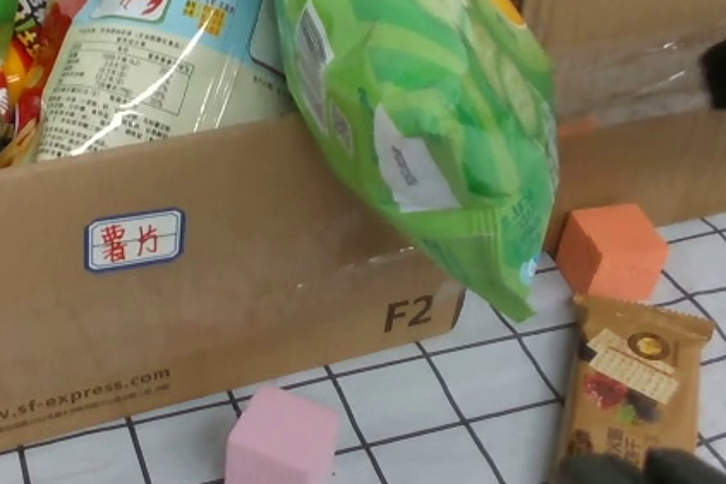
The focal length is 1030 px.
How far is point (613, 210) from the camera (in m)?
0.54
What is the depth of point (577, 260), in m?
0.53
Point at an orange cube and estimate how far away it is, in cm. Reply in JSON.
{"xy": [613, 253], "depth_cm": 51.1}
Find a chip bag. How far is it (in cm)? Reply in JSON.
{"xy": [419, 72], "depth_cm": 31.1}
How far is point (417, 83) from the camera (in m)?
0.31
